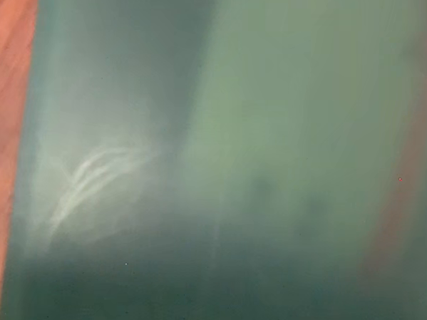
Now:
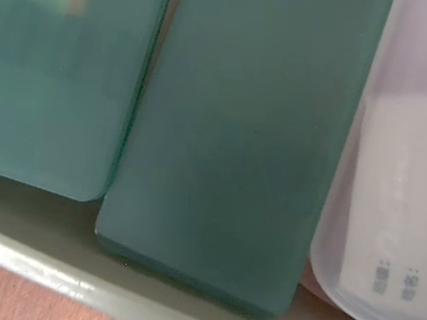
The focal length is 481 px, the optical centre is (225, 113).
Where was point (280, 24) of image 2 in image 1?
out of view
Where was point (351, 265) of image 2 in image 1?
out of view
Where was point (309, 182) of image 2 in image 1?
out of view
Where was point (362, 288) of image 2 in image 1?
out of view
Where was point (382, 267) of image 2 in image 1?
out of view
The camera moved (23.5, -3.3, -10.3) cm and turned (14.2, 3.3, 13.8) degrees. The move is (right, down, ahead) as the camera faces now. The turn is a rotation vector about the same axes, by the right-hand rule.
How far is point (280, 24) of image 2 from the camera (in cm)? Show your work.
In image 1: out of view, so can't triangulate
Estimated depth ≈ 16.4 cm
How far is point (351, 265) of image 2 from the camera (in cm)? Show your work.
In image 1: out of view, so can't triangulate
Estimated depth ≈ 16.2 cm
